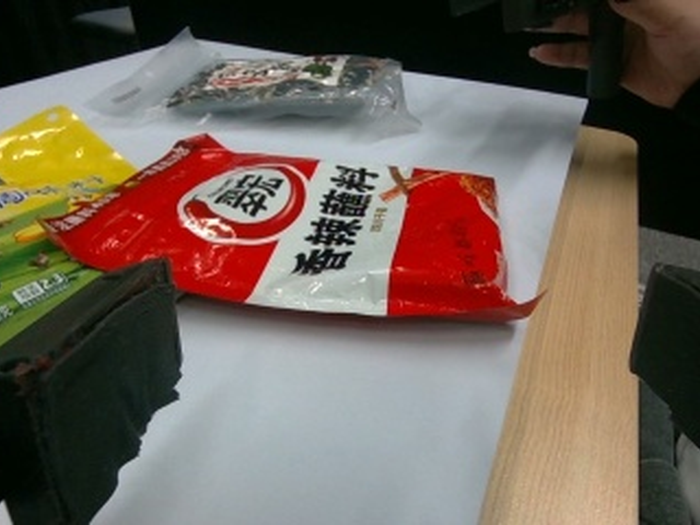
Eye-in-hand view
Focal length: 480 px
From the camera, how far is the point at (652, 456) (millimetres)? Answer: Approximately 178mm
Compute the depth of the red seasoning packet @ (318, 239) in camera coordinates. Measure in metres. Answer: Approximately 0.231m
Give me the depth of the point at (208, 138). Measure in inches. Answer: Approximately 12.4in
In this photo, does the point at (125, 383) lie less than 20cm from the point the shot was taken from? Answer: Yep
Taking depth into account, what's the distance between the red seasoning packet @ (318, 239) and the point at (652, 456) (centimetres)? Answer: Approximately 16.5cm
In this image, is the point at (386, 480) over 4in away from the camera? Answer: Yep
